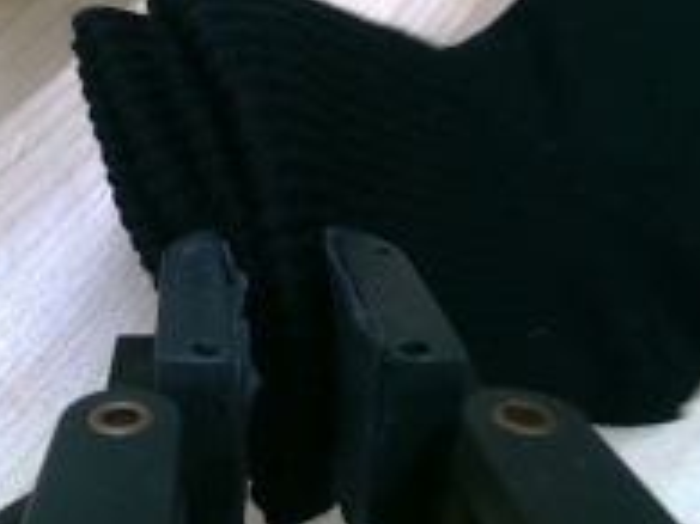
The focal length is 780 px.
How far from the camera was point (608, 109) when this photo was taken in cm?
19.8

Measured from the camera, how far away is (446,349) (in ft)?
0.261

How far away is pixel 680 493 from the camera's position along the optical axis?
19.0cm

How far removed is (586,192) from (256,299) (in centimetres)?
11.8

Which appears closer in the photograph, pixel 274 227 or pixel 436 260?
pixel 274 227

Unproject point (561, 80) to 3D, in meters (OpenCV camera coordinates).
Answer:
(0.049, -0.043, 0.196)

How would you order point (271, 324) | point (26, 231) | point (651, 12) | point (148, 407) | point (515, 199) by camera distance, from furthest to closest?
1. point (651, 12)
2. point (515, 199)
3. point (26, 231)
4. point (271, 324)
5. point (148, 407)

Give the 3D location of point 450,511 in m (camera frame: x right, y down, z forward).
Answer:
(0.009, 0.024, 0.079)

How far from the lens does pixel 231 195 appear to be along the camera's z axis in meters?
0.095

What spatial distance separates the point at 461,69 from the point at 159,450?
14.3 centimetres

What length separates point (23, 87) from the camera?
170mm

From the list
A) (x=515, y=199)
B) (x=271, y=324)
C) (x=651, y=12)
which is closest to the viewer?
(x=271, y=324)

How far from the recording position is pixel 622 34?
20.4 cm

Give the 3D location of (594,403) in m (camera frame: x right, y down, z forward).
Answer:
(0.052, 0.031, 0.184)

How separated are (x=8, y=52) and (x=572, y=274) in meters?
0.139

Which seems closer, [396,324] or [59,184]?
[396,324]

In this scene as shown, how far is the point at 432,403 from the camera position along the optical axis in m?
0.079

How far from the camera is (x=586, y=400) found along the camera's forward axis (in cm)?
18.4

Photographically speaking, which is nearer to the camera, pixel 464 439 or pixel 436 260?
pixel 464 439

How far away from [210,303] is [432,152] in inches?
4.00

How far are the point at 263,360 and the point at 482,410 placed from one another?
1.17 inches

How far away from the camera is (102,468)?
61 millimetres

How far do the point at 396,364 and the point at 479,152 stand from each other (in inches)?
4.52
